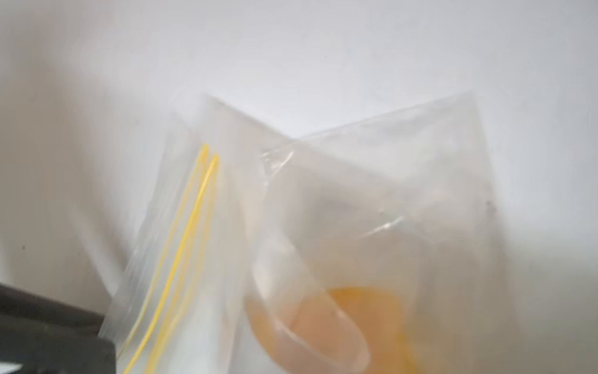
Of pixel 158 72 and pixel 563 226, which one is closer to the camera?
pixel 563 226

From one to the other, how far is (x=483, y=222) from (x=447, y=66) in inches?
1.32

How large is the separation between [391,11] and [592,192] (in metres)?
0.057

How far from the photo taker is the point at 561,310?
0.275 ft

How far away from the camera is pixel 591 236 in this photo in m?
0.082

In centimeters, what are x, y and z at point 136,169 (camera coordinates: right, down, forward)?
(-6.0, -0.6, 14.2)

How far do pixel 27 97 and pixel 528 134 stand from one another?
201 mm

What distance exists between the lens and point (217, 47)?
0.418ft

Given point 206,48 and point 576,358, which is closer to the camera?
point 576,358

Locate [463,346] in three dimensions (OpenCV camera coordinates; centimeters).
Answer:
(3.7, 3.4, 9.1)

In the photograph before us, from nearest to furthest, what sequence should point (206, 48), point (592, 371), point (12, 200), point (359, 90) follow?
point (592, 371)
point (359, 90)
point (206, 48)
point (12, 200)

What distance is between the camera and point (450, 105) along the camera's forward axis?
0.310ft

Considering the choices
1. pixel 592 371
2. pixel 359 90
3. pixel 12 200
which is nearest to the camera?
pixel 592 371

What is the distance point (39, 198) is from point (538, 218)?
0.188 m

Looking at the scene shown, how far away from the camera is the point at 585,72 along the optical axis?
0.084m

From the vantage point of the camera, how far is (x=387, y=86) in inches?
3.98

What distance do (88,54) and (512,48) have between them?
14.9 cm

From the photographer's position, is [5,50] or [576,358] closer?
[576,358]

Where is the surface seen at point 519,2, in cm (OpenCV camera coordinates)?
(4.5, -3.5, 9.0)

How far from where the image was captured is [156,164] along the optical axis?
137 mm

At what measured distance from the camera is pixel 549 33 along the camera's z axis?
8.7cm

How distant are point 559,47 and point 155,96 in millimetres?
115

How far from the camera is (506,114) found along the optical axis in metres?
0.089
